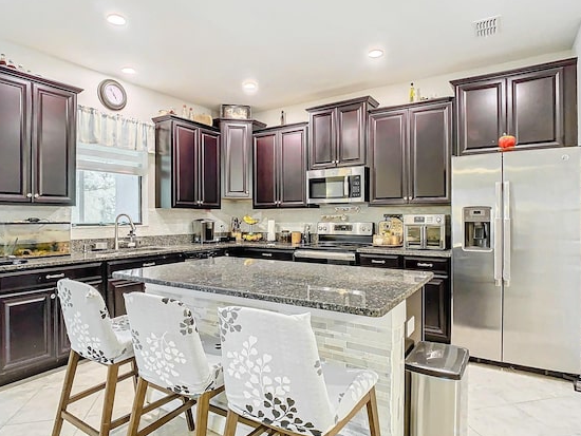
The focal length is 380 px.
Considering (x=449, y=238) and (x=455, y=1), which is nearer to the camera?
(x=455, y=1)

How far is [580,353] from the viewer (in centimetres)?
300

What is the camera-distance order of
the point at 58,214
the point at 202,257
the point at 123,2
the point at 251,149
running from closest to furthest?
the point at 123,2, the point at 58,214, the point at 202,257, the point at 251,149

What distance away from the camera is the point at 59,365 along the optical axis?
3.19 m

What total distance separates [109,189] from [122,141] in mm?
568

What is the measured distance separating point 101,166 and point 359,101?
3021mm

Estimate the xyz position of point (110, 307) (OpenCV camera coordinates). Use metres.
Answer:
(-1.68, 0.84, 3.48)

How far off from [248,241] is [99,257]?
231cm

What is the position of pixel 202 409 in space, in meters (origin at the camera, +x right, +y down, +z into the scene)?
(-0.36, 0.78, 1.51)

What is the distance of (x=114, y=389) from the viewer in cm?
180

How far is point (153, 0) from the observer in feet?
9.28

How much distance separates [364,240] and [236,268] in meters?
2.61

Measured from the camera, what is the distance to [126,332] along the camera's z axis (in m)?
2.05

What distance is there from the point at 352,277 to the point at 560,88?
9.09 ft

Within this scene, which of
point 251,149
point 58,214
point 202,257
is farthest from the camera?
point 251,149

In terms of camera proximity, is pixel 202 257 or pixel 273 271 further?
pixel 202 257

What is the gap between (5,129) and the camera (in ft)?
10.3

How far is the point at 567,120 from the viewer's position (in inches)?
133

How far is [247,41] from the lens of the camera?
138 inches

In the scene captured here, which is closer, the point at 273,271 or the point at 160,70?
the point at 273,271

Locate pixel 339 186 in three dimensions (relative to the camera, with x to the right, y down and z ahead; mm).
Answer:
(590, -377, 4586)

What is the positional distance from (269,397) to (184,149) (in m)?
3.96

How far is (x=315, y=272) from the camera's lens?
7.70ft
